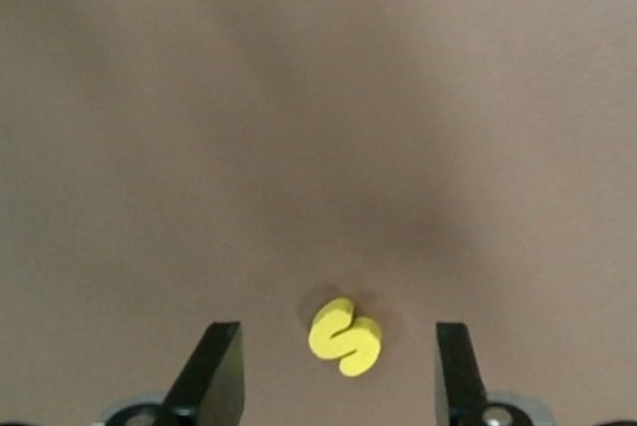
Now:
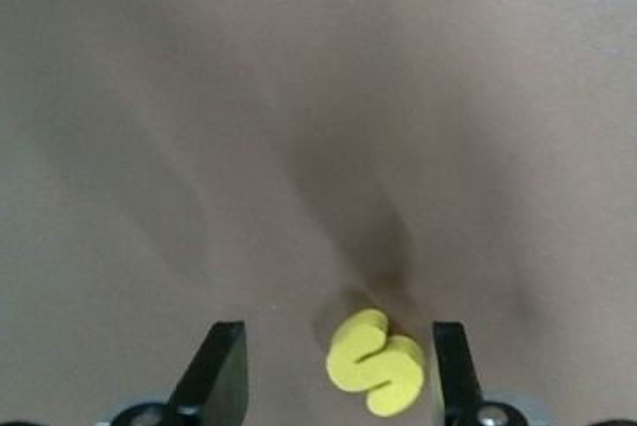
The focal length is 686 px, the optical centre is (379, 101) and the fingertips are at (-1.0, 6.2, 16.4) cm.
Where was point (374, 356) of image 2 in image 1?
[344, 332]
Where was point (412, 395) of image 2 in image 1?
[372, 359]
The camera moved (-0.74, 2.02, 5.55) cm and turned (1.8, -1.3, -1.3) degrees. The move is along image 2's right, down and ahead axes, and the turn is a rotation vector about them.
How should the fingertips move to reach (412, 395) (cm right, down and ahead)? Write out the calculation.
In image 1: (372, 359)
Lens distortion: small
Corrected for the turn = (372, 359) rotated by (-1.8, 1.3, 1.3) degrees = (381, 384)
Shift in x = 381 - 412 = -31 px
Pixels from centre = 381 - 379 = 2 px
Depth = (focal length * move right - pixels from centre * move ahead) / shift = (686 * (-0.74) - 2 * 5.55) / (-31) = (-507.64 - 11.1) / (-31) = -518.74 / (-31) = 16.7 cm
Right of the camera = (x - centre x) * depth / focal length = (412 - 379) * 16.7 / 686 = 0.8 cm
Down from the camera = (y - centre y) * depth / focal length = (395 - 101) * 16.7 / 686 = 7.2 cm
From the fingertips = (right, down, depth) - fingertips = (0.8, 7.2, 16.7) - (-1.0, 6.2, 16.4) = (1.8, 1.0, 0.3) cm
If I closed now, would that point be between the fingertips? maybe
